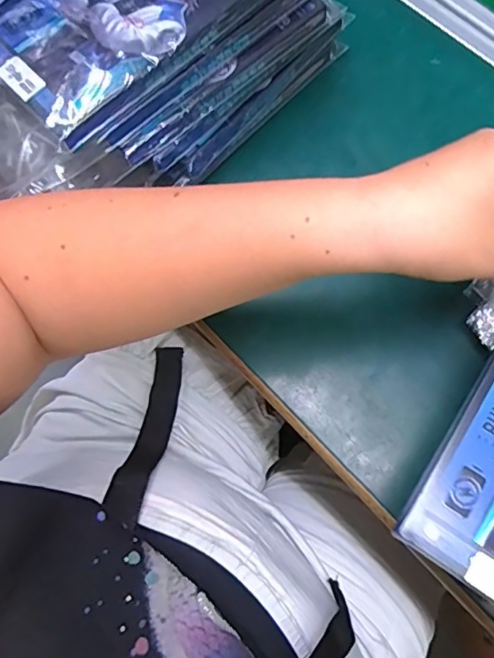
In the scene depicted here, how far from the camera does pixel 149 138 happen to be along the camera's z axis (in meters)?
0.326

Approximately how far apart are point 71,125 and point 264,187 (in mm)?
117

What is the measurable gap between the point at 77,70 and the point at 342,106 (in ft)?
0.643

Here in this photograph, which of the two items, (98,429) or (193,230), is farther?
(98,429)

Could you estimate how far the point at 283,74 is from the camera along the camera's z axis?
366 mm

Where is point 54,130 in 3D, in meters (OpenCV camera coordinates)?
(-0.099, -0.104, 0.283)

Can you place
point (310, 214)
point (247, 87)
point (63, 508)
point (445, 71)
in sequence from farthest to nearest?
1. point (445, 71)
2. point (247, 87)
3. point (310, 214)
4. point (63, 508)

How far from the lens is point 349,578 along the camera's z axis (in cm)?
41.2

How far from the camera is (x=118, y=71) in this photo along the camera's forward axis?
0.958 feet

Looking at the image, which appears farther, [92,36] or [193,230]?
[92,36]

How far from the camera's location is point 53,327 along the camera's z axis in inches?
10.39

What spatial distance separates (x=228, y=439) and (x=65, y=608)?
0.930 feet

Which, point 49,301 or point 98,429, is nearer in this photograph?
point 49,301

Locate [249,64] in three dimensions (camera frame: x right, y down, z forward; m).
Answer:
(0.003, -0.170, 0.337)

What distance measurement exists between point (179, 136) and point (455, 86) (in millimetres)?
220

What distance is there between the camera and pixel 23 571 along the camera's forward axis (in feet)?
0.592

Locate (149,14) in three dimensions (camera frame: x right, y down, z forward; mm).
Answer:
(-54, -178, 302)

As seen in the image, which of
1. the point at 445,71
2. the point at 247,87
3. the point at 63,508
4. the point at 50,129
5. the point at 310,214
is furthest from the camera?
the point at 445,71

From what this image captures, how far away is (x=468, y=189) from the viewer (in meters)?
0.225

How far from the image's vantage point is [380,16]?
0.394 meters

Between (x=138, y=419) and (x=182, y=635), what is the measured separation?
0.816 feet

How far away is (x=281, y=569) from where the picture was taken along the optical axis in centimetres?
35.2

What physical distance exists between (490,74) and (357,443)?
0.982ft
